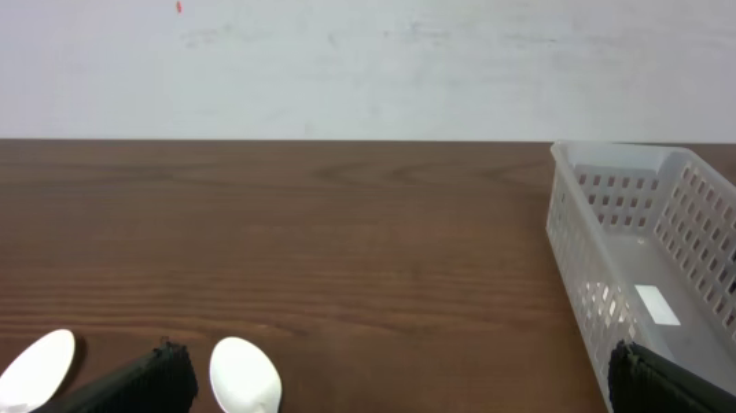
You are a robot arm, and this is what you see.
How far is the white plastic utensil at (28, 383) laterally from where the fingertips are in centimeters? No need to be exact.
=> left 22 cm
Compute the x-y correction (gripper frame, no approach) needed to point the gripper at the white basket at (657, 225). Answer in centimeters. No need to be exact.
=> right 25 cm, down 13 cm
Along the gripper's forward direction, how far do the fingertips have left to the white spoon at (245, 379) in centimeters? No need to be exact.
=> 13 cm
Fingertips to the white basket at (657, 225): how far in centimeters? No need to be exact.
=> 41 cm
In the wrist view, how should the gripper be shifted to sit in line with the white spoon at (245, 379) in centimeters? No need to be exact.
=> left 9 cm, down 14 cm
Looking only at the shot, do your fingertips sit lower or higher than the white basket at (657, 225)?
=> lower
